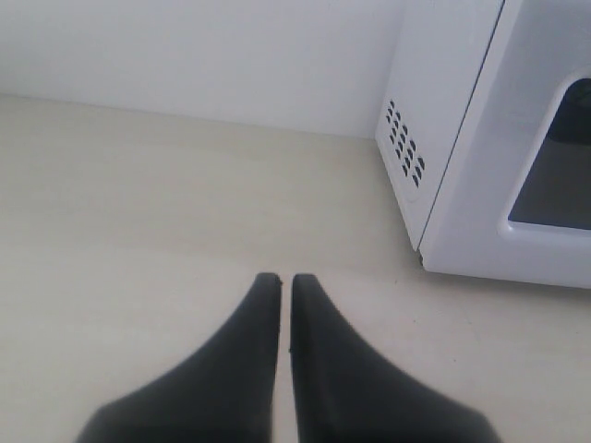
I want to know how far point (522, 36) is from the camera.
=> Around 278 mm
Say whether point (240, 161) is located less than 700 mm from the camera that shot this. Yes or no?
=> Yes
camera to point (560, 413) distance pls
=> Around 309 mm
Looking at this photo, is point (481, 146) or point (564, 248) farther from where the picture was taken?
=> Point (564, 248)
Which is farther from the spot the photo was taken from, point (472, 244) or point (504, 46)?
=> Point (472, 244)
